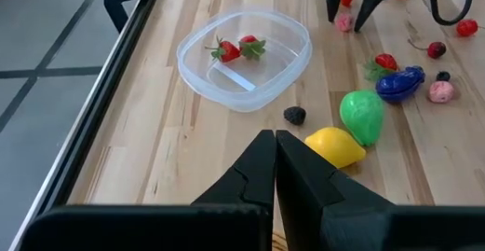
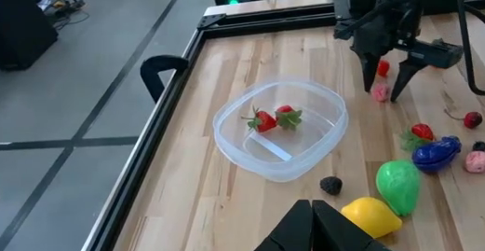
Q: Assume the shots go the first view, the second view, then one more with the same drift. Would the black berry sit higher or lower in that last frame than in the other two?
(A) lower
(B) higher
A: (A) lower
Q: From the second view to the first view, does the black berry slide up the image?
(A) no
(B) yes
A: (B) yes
